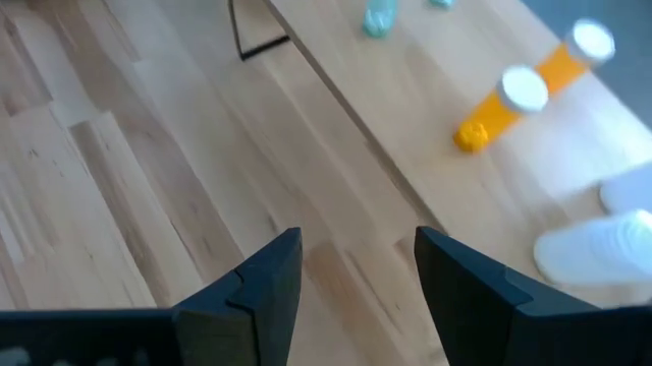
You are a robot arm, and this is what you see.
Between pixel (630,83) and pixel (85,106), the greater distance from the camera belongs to pixel (630,83).
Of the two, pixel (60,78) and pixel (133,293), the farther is pixel (60,78).
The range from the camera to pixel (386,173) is 38.4 centimeters.
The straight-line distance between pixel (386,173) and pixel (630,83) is 185.2 centimeters.
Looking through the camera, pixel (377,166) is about 38.5 centimeters away.
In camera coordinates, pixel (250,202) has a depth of 34.9 centimeters.
